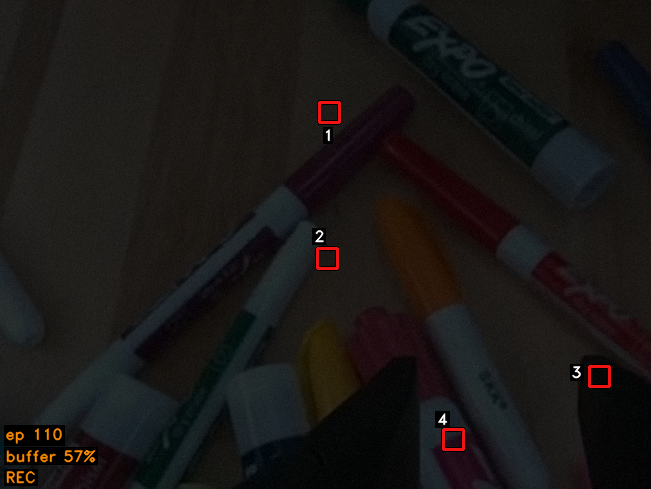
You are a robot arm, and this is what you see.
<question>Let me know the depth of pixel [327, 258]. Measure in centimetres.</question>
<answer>Close to 18.9 centimeters.</answer>
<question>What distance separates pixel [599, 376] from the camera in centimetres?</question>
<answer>Depth: 9.0 centimeters.</answer>
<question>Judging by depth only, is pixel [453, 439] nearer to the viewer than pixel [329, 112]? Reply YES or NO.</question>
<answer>YES.</answer>
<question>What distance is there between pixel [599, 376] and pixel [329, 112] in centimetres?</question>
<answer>Roughly 14.0 centimeters in a straight line.</answer>
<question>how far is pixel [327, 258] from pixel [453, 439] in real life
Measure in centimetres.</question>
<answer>Estimated: 6.5 centimeters.</answer>
